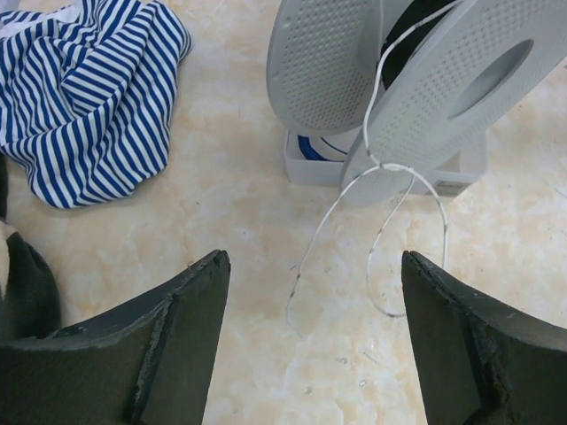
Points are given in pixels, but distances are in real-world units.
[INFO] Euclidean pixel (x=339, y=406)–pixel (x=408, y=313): 0.224 metres.
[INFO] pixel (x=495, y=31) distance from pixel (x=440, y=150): 0.092 metres.
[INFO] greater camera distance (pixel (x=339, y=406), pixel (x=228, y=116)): Pixel (x=228, y=116).
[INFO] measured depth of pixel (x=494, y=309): 0.087 metres.
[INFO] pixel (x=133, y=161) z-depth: 0.362 metres.
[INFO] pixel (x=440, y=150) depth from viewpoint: 0.228 metres.
